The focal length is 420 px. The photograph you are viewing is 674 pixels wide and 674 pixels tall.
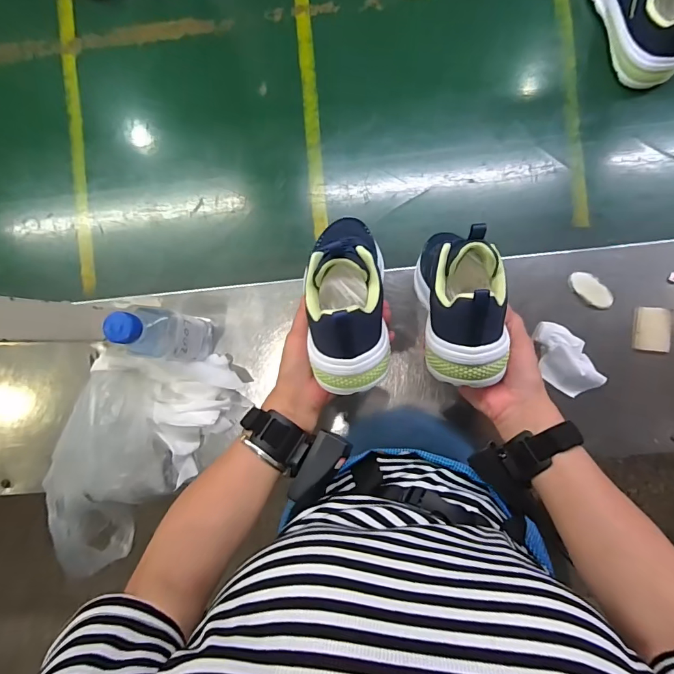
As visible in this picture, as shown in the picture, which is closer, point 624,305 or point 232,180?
point 624,305

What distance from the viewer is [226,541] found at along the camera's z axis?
0.351 m

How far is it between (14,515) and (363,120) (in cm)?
162.7

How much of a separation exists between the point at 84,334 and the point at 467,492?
441 mm

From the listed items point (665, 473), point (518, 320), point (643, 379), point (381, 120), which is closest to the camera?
point (518, 320)

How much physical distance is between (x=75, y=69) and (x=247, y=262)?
36.3 centimetres

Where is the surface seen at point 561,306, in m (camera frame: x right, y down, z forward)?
(0.288, -0.039, 0.520)

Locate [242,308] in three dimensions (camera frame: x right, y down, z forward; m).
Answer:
(-0.127, -0.037, 0.572)

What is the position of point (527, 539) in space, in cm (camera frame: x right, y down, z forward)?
(18.9, 20.1, 39.9)

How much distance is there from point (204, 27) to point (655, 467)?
1.462m

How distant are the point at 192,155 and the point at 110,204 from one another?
141 millimetres

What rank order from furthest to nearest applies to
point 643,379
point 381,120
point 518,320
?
point 381,120, point 643,379, point 518,320

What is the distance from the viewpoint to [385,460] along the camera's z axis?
450 mm

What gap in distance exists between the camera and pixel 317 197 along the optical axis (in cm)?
58.5

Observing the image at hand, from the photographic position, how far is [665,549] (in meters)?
0.287

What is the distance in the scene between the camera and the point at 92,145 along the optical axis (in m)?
0.628

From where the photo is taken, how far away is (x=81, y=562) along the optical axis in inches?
26.41

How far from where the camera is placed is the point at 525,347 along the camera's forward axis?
0.383 metres

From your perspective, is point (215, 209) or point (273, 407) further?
point (215, 209)

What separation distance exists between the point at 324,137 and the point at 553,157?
0.311 metres

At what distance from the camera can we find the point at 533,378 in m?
0.372

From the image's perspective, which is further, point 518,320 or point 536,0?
point 536,0

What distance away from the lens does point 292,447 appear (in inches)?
15.53
